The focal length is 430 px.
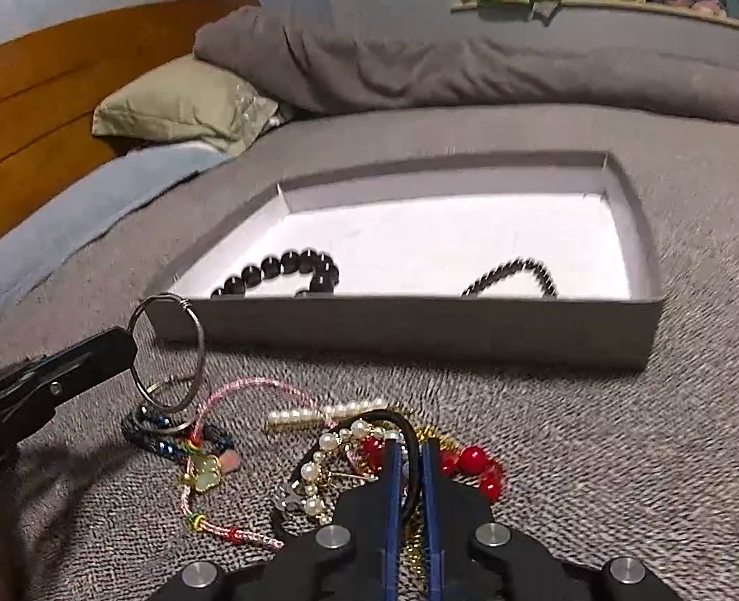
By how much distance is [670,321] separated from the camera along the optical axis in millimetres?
162

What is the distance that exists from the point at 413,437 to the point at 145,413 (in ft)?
0.487

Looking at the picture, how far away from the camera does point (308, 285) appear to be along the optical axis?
0.881 ft

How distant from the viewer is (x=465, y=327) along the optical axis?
0.165m

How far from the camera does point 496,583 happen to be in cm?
6.2

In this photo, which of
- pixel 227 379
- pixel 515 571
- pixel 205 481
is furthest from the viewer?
pixel 227 379

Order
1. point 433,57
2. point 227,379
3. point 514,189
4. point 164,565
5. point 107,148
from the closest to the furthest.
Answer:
point 164,565
point 227,379
point 514,189
point 433,57
point 107,148

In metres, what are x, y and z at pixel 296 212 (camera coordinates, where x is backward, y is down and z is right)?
(-0.393, -0.083, -0.068)

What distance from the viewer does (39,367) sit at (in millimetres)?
131

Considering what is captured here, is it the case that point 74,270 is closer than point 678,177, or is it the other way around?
point 678,177

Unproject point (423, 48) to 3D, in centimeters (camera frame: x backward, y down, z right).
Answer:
(-79.6, -54.3, 10.1)

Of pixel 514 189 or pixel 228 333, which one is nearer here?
pixel 228 333

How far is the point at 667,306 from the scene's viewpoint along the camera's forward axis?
0.562 feet

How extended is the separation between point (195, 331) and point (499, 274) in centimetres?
17.4

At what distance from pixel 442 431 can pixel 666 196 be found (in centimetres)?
28.4

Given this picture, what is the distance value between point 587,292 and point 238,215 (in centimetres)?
27.6

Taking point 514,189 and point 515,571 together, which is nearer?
point 515,571

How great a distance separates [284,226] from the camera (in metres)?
0.370

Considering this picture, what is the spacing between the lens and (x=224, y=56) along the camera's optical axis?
897 millimetres

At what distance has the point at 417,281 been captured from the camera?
24.1 centimetres

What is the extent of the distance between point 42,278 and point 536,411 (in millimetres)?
660

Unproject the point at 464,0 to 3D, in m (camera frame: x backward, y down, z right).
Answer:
(-1.728, -1.531, 0.426)

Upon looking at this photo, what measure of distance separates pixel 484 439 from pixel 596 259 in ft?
0.447
